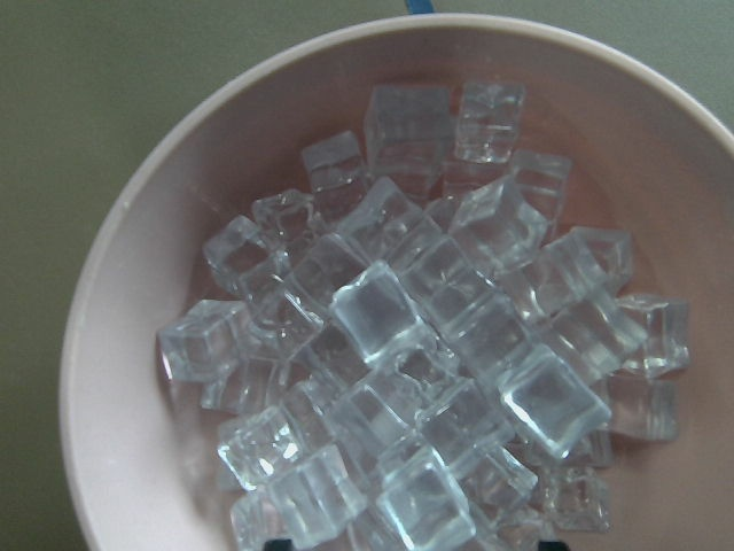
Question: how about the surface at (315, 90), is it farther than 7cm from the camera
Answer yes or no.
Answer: yes

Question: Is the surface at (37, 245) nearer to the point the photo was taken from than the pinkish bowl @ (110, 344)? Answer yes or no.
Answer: no

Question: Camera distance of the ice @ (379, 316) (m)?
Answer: 0.153m

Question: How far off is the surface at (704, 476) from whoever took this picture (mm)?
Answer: 175mm

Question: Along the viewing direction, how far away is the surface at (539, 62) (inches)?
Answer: 5.6in

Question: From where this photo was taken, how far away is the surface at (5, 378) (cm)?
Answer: 23.7cm

